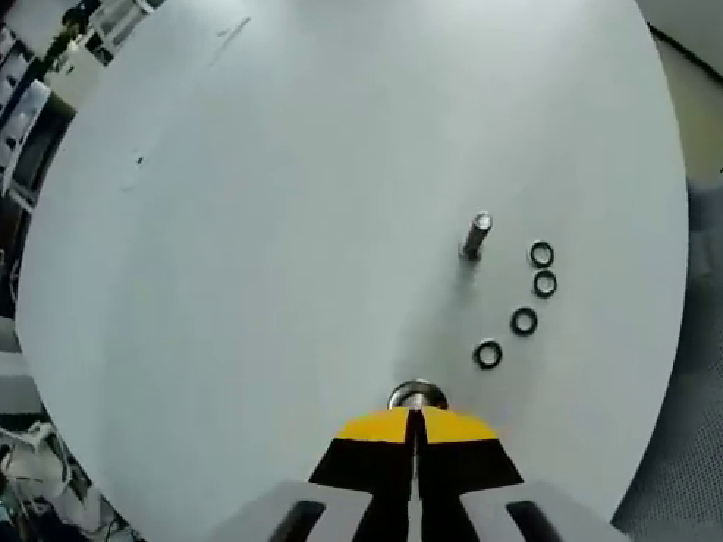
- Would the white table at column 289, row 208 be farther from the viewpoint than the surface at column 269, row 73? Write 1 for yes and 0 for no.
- 0
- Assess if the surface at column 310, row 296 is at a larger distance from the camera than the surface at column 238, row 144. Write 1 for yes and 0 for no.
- 0
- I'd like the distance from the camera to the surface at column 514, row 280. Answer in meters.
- 0.191 metres.
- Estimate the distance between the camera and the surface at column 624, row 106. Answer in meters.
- 0.190 metres.
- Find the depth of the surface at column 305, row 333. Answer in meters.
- 0.217 metres.
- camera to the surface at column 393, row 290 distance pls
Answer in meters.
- 0.209 metres.
